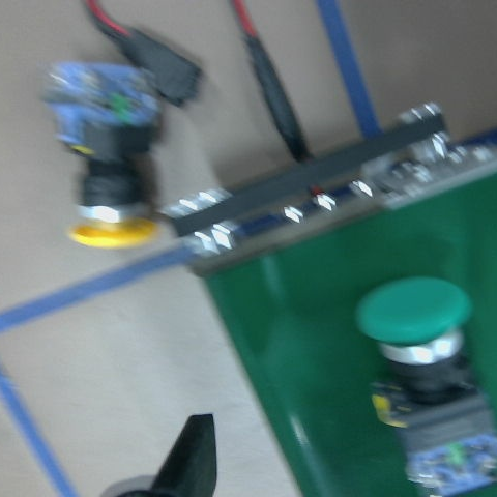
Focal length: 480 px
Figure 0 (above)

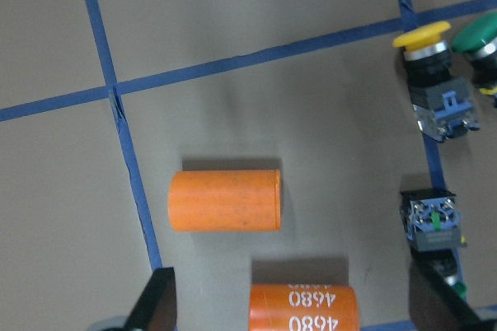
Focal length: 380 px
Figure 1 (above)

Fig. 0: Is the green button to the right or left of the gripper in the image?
Right.
